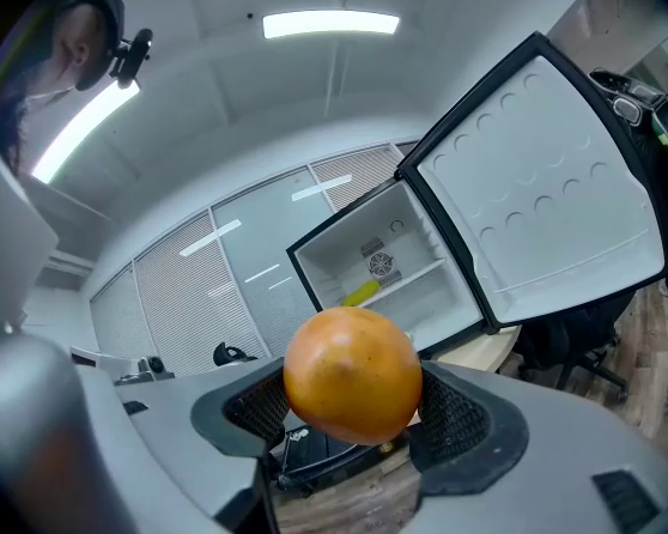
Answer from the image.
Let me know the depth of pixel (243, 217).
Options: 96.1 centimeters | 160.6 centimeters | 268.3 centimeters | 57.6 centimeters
160.6 centimeters
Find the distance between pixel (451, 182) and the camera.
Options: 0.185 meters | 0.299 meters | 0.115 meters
0.299 meters
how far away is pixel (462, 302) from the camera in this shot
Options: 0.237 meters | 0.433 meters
0.433 meters
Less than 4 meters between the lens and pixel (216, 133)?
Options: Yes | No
Yes
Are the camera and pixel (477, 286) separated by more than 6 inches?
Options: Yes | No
Yes
